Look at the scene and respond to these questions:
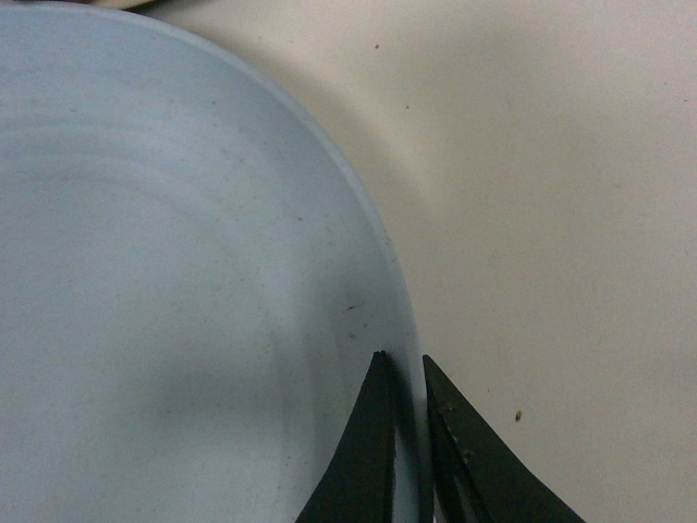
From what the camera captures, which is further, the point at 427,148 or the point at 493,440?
the point at 427,148

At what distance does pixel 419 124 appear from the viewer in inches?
5.19

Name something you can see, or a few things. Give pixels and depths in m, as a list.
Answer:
- blue plate (164,274): 0.116 m

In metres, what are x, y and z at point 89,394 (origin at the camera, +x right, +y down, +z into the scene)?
(-0.066, 0.033, 0.110)

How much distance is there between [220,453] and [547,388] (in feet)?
0.288

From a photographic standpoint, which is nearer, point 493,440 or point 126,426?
point 493,440

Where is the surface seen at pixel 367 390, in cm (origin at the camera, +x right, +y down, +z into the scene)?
(0.4, 2.4, 8.4)

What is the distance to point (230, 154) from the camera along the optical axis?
11.8 centimetres

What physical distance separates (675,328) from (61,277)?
170 millimetres

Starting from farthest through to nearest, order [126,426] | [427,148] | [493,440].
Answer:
[427,148], [126,426], [493,440]

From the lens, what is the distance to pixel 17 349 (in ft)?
0.369

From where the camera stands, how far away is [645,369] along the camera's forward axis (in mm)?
119

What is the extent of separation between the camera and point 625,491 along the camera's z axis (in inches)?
4.47

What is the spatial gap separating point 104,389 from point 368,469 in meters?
0.078

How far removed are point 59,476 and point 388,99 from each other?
0.445 feet

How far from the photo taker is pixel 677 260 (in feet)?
0.406

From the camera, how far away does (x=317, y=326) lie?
0.110 metres

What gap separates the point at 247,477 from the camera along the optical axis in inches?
4.13
